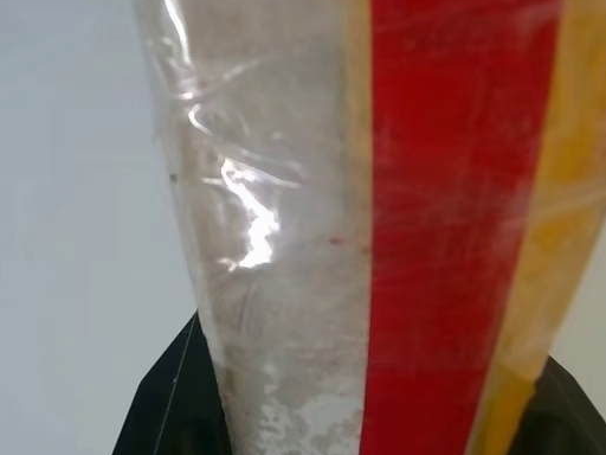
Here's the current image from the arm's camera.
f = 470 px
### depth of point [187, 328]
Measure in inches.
The camera is 3 in from point [187, 328].

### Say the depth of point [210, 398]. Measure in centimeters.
6 cm from the camera.

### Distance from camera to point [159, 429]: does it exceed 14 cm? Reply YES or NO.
NO.

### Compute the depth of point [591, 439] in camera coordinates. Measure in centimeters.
About 6 cm from the camera.

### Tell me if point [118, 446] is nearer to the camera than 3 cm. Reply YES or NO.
NO.

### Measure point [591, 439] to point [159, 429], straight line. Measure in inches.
Around 2 in.

